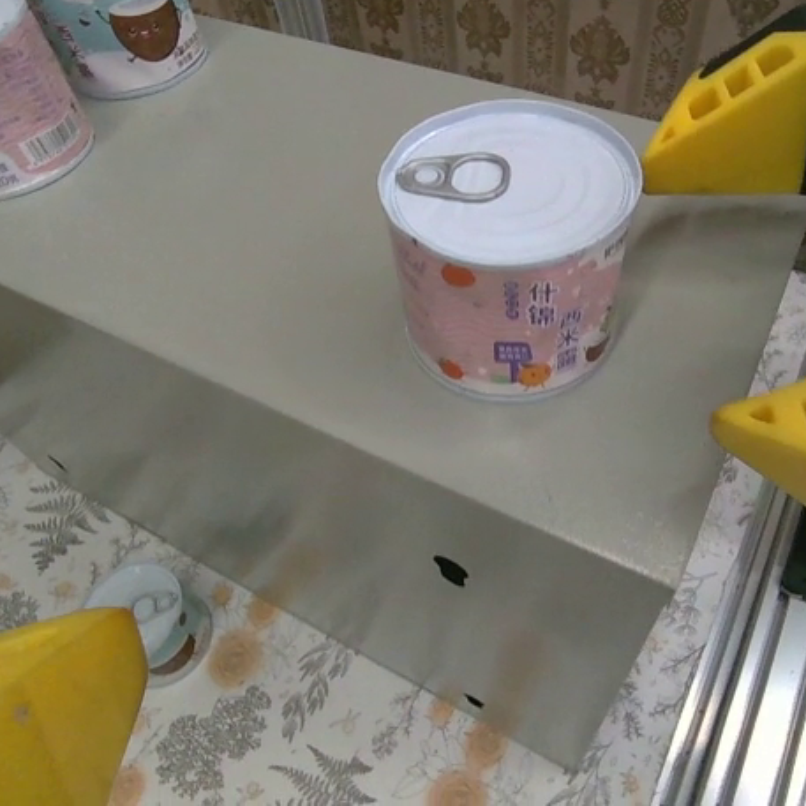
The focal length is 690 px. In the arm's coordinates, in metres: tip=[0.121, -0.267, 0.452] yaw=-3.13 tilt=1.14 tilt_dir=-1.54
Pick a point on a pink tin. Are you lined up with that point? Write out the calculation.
Pink tin: at (517, 251)
Spot straight below the gripper: (497, 764)
Offset right in the picture ≈ 0.009 m
Offset up in the picture ≈ 0.108 m
Picture right, in the arm's axes = (cos(yaw), sin(yaw)) = (cos(-3.13), sin(-3.13)) = (-1.000, -0.012)
Picture up, in the arm's axes = (-sin(yaw), cos(yaw)) = (0.012, -1.000)
Move = offset right * picture right + offset up * picture up = 0.009 * (-1.000, -0.012) + 0.108 * (0.012, -1.000) = (-0.008, -0.108) m
New position = tip + move = (0.121, -0.267) + (-0.008, -0.108) = (0.113, -0.375) m
Distance to move = sqrt((-0.008)^2 + (-0.108)^2) = 0.108 m
Lined up (within 0.02 m)? 0.108 >= 0.02, so no
